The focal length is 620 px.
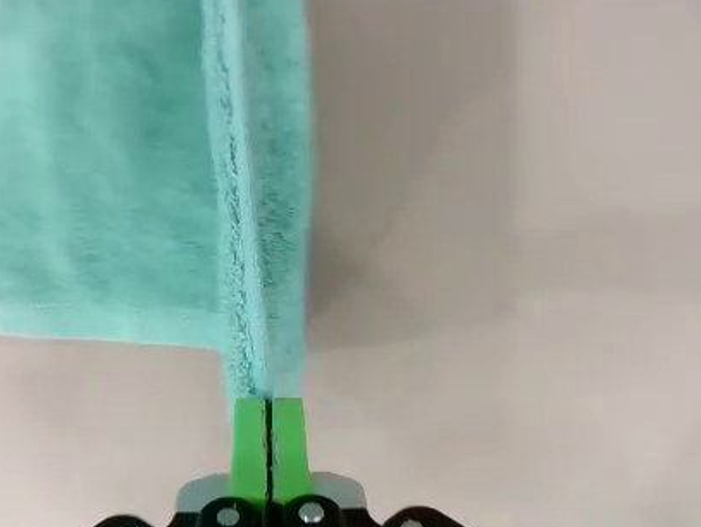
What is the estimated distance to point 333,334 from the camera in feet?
0.85

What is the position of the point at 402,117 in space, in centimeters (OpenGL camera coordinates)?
(2.0, 5.4, -22.8)

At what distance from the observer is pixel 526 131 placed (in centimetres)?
22.8

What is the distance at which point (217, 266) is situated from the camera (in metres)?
0.25

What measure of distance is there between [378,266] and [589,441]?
0.13m

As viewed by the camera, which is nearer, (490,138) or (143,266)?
(490,138)

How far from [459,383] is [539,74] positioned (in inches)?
5.16

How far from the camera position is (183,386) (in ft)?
0.90

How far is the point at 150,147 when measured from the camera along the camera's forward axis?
235 mm

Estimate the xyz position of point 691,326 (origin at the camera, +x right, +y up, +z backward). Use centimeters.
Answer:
(15.3, -2.7, -25.0)

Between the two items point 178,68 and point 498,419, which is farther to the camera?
point 498,419

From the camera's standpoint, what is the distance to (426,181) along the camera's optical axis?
0.774 feet

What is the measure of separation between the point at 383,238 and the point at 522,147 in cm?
6.5

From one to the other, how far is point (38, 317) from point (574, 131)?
246 millimetres

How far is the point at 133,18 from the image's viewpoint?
0.22m

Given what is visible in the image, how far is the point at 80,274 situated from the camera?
25.6 cm

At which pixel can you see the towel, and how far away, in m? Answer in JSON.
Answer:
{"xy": [50, 107], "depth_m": 0.231}
